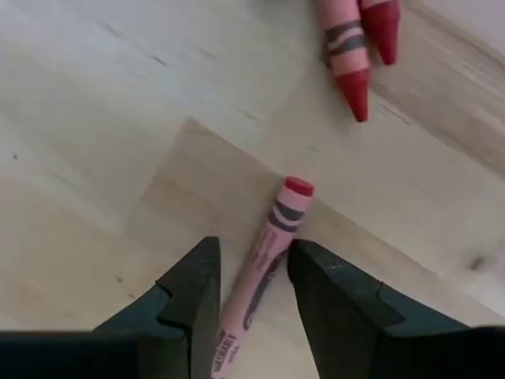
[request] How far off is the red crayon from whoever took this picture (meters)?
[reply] 0.11
